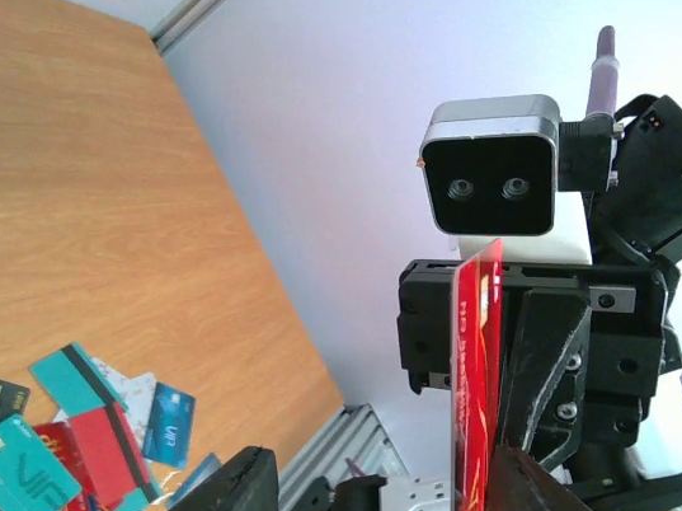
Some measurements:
the red credit card at (469, 484) vertical offset from gripper line, end-effector frame (mm) ... 7 down
fingertip-to-red credit card at (469, 484) lateral offset (mm) ... 18 right
depth of the red credit card at (469, 484) (mm) ... 101
